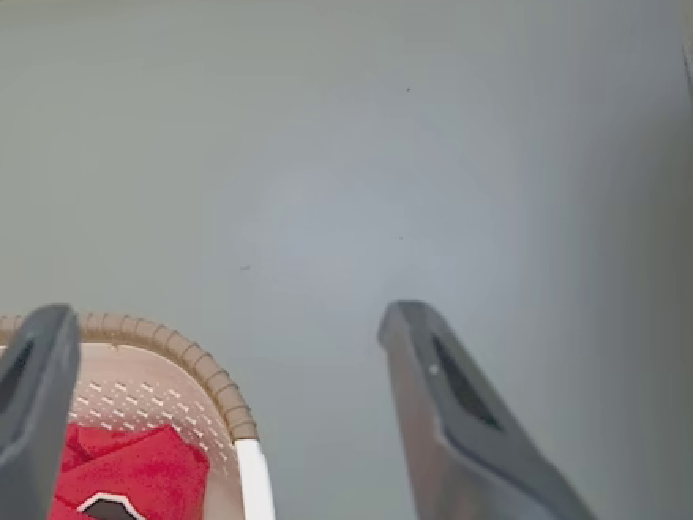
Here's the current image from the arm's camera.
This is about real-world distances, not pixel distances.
- d(point (x=633, y=212), point (x=406, y=223)): 12.3cm
- depth of point (x=520, y=87): 51.3cm
- true distance point (x=146, y=57) to point (x=409, y=54): 18.9cm
